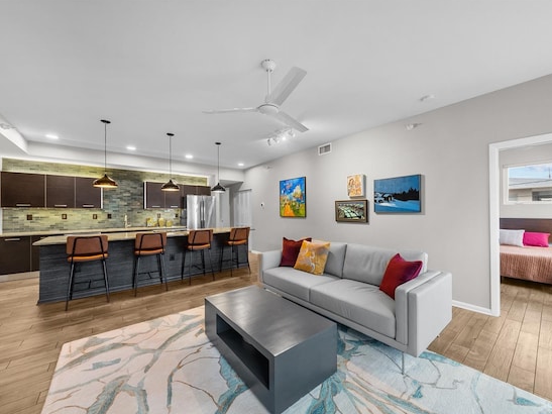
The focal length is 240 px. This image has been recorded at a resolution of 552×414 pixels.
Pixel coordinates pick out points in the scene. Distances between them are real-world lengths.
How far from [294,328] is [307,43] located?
2405 millimetres

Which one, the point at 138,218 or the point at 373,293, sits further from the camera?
the point at 138,218

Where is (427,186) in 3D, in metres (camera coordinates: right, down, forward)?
(2.28, -0.31, 3.52)

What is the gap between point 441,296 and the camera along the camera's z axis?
2173 mm

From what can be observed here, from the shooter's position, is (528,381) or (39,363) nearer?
(528,381)

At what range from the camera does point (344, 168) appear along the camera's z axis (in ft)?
15.5

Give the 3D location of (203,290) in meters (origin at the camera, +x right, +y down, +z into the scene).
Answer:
(-1.23, 1.42, 4.06)

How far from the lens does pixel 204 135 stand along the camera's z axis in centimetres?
466

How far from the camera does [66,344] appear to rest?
2451 mm

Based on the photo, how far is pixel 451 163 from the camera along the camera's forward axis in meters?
3.28

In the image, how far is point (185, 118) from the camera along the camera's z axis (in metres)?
3.84

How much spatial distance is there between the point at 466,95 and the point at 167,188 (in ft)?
17.4

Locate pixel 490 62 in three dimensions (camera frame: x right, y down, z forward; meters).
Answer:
(2.17, -1.46, 2.36)

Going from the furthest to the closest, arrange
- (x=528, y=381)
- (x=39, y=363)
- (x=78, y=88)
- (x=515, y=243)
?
(x=515, y=243) → (x=78, y=88) → (x=39, y=363) → (x=528, y=381)

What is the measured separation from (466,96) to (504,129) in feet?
2.03

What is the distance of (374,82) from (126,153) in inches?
226

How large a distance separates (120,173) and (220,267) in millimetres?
3780

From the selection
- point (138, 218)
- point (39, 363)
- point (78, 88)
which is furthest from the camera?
point (138, 218)

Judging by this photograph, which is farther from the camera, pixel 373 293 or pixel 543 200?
pixel 543 200

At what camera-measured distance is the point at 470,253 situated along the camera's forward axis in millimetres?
3104

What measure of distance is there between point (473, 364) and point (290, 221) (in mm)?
4408

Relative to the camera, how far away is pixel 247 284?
4.35m

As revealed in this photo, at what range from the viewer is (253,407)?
1617 millimetres
